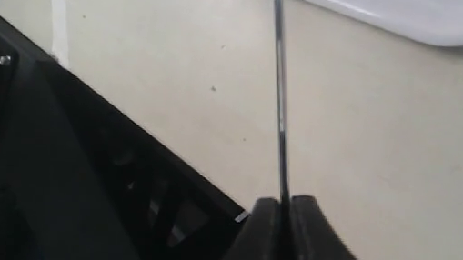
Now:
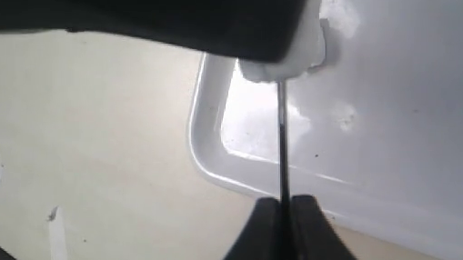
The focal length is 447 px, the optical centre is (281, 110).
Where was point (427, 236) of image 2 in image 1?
[399, 16]
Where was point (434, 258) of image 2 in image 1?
[401, 40]
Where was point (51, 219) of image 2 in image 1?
out of view
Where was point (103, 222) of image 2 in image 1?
[102, 0]
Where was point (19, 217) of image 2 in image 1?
out of view
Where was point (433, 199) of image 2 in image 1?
out of view
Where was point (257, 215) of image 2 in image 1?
on the gripper
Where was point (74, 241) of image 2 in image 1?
[74, 17]
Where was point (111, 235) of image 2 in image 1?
[109, 12]
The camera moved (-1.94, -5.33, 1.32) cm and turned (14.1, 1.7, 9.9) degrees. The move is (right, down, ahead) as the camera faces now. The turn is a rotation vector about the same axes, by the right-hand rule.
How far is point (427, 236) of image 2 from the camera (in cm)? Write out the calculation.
In image 1: (399, 16)
Lens distortion: small
Corrected for the turn = (399, 16) rotated by (-14.1, -1.7, -9.9) degrees = (374, 110)
Disparity in y = 110 − 236 = -126 px
Pixels from centre = 110 − 110 = 0 px
Depth = (focal length × move down − pixels from centre × move ahead) ÷ disparity = (447 × (-5.33) − 0 × 1.32) ÷ (-126) = (-2382.51 − 0) ÷ (-126) = -2382.51 ÷ (-126) = 18.9 cm
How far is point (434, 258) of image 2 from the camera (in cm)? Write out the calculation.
In image 1: (401, 40)
Lens distortion: small
Corrected for the turn = (401, 40) rotated by (-14.1, -1.7, -9.9) degrees = (381, 132)
Disparity in y = 132 − 258 = -126 px
Pixels from centre = 132 − 110 = 22 px
Depth = (focal length × move down − pixels from centre × move ahead) ÷ disparity = (447 × (-5.33) − 22 × 1.32) ÷ (-126) = (-2382.51 − 29.04) ÷ (-126) = -2411.55 ÷ (-126) = 19.1 cm
